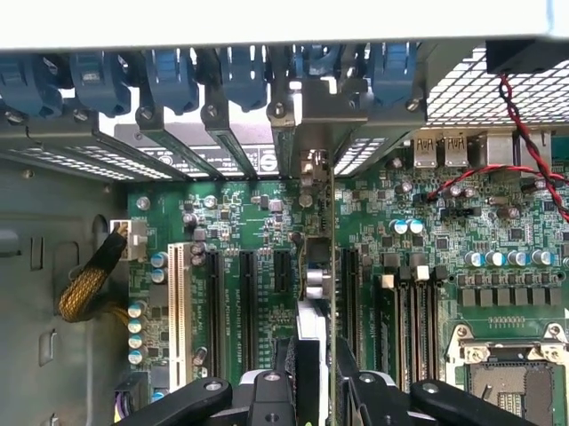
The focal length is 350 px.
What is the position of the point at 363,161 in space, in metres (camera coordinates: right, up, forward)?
(0.037, 0.026, 0.164)

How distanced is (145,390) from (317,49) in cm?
20.8

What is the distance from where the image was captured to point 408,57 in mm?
91

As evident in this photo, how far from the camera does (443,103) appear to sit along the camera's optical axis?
14.8 cm

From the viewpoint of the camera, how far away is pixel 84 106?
10.7cm

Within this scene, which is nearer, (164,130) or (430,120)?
(164,130)

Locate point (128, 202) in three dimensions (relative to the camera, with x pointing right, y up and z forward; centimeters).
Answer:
(-9.7, 0.9, 21.8)

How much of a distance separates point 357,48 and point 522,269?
187 millimetres

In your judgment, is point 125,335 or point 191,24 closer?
point 191,24

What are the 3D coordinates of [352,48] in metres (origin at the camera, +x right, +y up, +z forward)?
(0.020, 0.048, 0.099)

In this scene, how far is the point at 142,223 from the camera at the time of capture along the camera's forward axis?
21.0 centimetres

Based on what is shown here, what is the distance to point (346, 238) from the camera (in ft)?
0.706

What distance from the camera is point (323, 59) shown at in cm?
9.7

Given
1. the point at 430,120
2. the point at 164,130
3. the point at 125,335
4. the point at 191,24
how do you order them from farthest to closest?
the point at 125,335, the point at 430,120, the point at 164,130, the point at 191,24

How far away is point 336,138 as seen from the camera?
122mm

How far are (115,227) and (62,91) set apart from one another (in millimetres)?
102

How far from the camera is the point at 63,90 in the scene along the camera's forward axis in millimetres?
104

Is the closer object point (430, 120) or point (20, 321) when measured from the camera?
point (20, 321)

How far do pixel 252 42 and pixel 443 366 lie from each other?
21.7 cm

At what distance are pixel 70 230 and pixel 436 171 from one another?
0.678 feet

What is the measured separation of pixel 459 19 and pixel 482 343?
0.202 m

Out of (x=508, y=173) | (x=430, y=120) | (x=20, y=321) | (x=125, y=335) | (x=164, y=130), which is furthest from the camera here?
(x=125, y=335)

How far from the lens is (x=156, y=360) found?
0.213m
